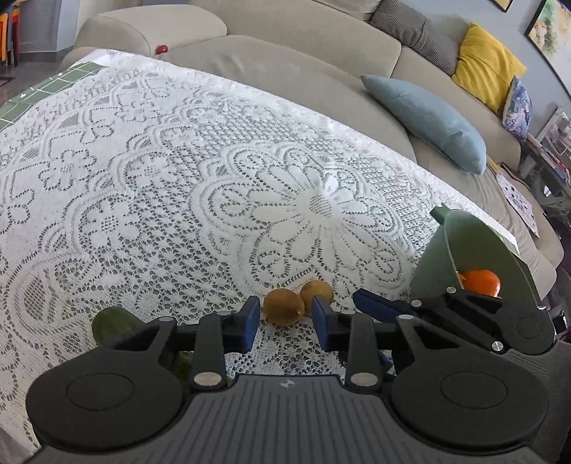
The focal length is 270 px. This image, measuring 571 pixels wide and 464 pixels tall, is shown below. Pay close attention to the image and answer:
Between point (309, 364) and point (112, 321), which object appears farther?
point (309, 364)

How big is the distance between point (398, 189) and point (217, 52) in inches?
21.90

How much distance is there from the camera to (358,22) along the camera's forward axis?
869 mm

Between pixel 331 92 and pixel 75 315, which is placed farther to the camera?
pixel 331 92

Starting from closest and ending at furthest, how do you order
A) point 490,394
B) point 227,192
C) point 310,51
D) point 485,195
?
point 490,394, point 227,192, point 485,195, point 310,51

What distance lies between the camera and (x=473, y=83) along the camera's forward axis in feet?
3.02

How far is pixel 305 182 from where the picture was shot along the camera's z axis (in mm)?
304

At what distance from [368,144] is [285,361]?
17.01 inches

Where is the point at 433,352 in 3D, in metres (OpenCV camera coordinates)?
(0.043, 0.034, 0.065)

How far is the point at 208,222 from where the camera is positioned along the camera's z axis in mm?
220

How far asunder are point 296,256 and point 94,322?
0.17 m

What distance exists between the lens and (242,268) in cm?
20.5

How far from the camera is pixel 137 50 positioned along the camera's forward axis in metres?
0.47

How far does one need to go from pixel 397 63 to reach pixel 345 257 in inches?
45.63

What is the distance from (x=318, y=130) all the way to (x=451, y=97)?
42.12 inches

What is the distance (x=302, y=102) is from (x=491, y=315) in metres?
0.50

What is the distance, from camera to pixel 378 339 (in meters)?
0.09

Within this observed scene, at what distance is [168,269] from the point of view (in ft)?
0.60

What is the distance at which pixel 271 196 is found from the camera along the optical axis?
0.887 ft

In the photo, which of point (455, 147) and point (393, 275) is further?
point (455, 147)

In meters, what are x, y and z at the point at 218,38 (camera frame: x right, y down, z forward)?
(-0.232, -0.683, 0.697)

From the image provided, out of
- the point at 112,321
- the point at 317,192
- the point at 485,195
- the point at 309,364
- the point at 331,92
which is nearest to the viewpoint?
the point at 112,321

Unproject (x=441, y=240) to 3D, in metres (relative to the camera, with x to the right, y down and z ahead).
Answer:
(0.130, 0.002, 0.197)
